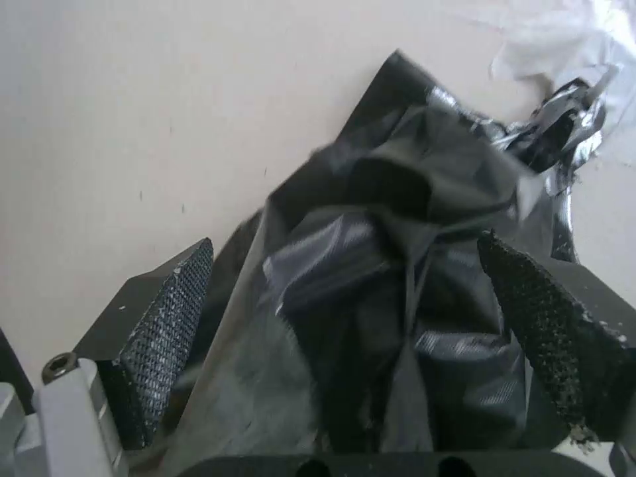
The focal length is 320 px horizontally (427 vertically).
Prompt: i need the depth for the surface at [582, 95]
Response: Close to 0.252 metres.

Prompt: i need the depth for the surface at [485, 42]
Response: Close to 0.278 metres.

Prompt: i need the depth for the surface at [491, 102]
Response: Close to 0.279 metres.

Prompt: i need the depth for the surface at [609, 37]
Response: Close to 0.246 metres.

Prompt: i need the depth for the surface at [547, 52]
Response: Close to 0.263 metres.

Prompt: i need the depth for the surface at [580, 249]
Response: Close to 0.264 metres.

